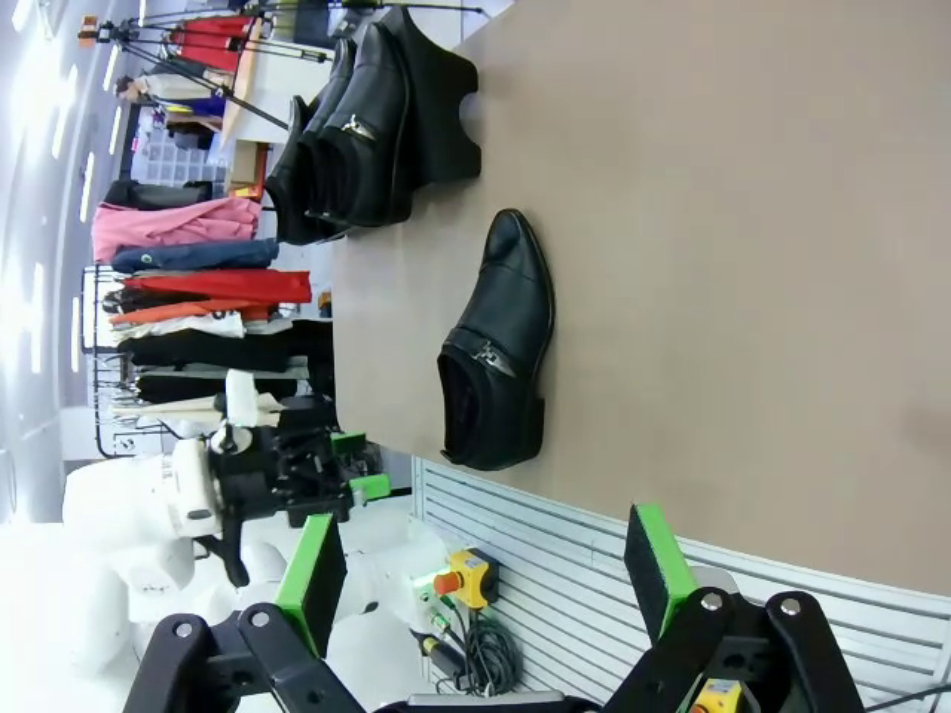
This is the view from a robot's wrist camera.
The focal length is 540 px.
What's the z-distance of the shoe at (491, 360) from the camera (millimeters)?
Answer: 522 millimeters
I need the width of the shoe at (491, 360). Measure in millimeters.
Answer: 101 millimeters
